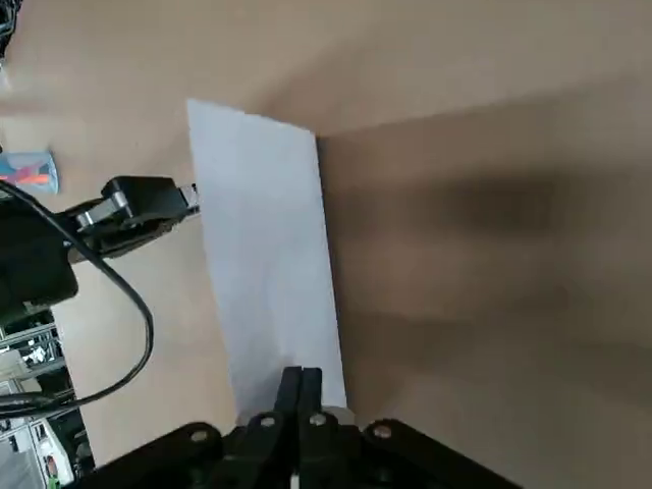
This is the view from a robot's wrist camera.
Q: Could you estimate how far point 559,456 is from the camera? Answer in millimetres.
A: Looks like 179 mm.
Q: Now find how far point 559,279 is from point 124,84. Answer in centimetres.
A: 46.5 cm
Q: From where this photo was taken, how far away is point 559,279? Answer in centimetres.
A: 16.5 cm.
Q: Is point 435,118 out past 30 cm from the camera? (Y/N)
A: N.
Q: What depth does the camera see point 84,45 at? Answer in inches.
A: The depth is 19.6 in.
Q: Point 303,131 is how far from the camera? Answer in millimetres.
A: It's 227 mm away.
